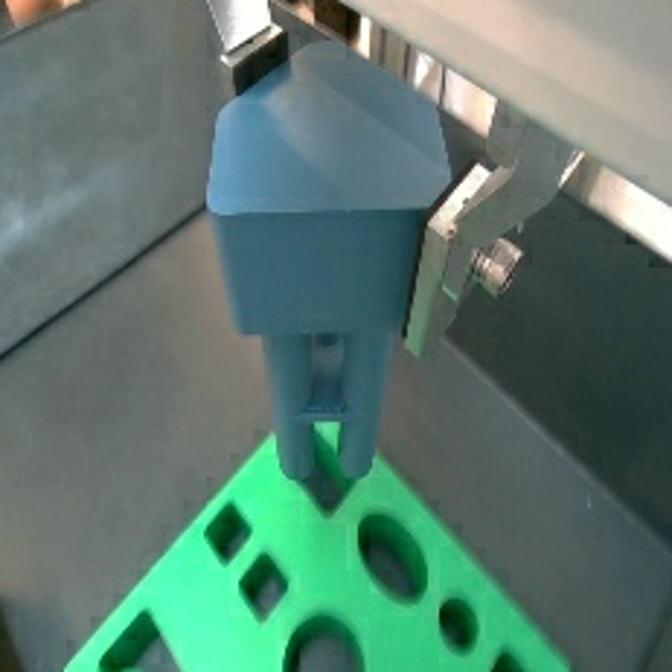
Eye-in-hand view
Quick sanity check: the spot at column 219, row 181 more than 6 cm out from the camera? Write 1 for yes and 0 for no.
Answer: 1
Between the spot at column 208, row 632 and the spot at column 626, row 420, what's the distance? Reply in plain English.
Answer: The estimated distance from the spot at column 626, row 420 to the spot at column 208, row 632 is 33.4 cm.
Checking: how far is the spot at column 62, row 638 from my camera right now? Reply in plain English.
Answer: Along the camera's viewing axis, the spot at column 62, row 638 is 33.2 cm out.
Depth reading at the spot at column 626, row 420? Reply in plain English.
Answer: The spot at column 626, row 420 has a depth from the camera of 36.4 cm.
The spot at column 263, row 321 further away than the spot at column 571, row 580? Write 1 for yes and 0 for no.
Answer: 0
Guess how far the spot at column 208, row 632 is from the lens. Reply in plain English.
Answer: The spot at column 208, row 632 has a depth from the camera of 29.3 cm.
